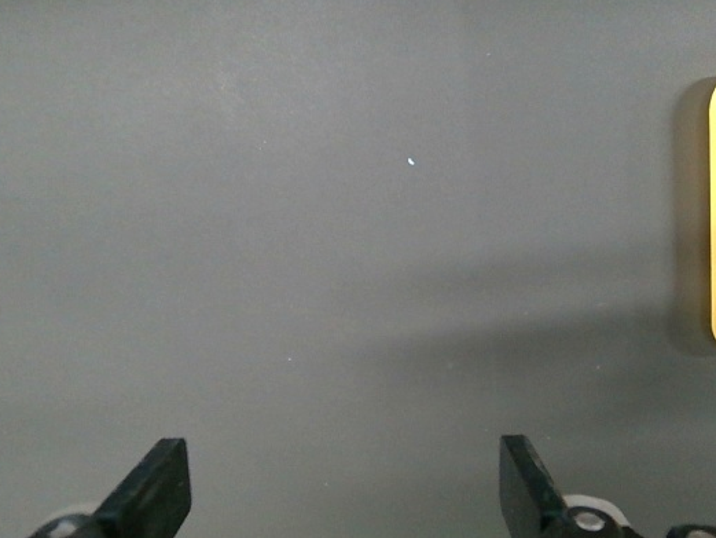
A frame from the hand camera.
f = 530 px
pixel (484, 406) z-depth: 529 millimeters
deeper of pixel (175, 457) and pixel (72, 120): pixel (72, 120)
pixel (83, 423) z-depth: 554 millimeters
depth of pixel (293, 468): 553 millimeters
